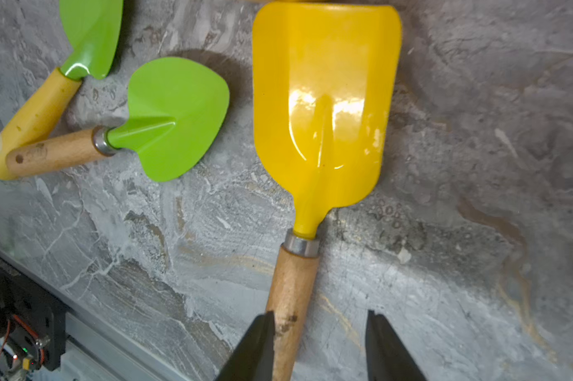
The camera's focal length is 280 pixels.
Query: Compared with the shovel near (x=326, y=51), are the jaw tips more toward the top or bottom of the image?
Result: Bottom.
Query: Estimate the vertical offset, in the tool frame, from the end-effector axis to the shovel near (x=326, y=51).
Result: Up by 7.7 cm.
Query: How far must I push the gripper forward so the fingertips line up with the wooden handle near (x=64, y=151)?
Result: 11.9 cm.
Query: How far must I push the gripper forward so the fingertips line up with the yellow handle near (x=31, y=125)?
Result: 14.1 cm.
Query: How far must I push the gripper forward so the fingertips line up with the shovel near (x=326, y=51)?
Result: 7.0 cm.
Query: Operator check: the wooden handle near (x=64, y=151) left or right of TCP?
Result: Left.
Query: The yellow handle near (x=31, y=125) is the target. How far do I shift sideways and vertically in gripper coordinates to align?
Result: Left by 22.5 cm; up by 2.1 cm.
